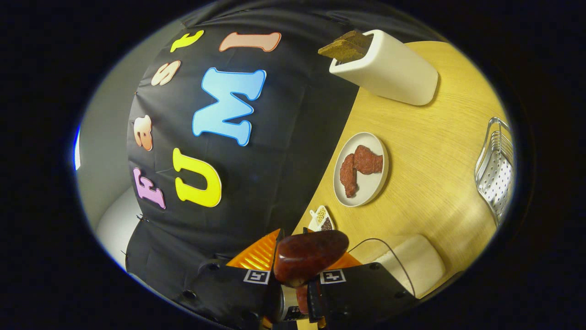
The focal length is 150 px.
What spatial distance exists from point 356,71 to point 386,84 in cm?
6.0

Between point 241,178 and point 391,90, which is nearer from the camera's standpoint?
point 391,90

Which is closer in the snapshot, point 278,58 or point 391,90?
point 391,90

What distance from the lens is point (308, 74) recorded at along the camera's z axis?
48.1cm

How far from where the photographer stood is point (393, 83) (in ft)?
0.529

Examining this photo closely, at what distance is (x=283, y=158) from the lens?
61.5cm

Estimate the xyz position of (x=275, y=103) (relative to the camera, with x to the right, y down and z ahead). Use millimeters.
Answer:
(-79, -288, 525)

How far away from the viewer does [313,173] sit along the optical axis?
2.144ft

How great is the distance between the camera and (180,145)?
54.4 centimetres

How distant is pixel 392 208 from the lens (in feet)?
0.796

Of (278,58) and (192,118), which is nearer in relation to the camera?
(278,58)

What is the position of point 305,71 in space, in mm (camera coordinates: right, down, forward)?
(42, -445, 476)

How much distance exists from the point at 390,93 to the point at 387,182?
0.221 meters

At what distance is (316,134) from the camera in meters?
0.585

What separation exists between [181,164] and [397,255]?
875mm

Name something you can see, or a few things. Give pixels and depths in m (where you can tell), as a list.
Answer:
- chopstick holder [389, 68]
- counter [426, 151]
- wooden spoon [310, 257]: 0.050 m

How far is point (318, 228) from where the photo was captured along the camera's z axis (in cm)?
48.2

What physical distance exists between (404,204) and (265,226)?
711mm
